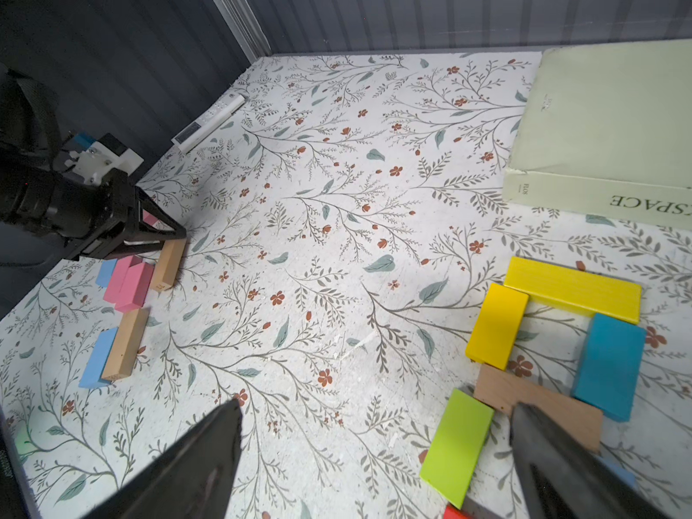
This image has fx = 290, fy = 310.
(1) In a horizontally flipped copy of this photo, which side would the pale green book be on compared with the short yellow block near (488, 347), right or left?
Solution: Left
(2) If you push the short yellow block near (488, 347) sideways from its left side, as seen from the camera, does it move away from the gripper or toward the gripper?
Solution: Away from the gripper
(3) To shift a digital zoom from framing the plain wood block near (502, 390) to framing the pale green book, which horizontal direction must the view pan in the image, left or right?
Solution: Right
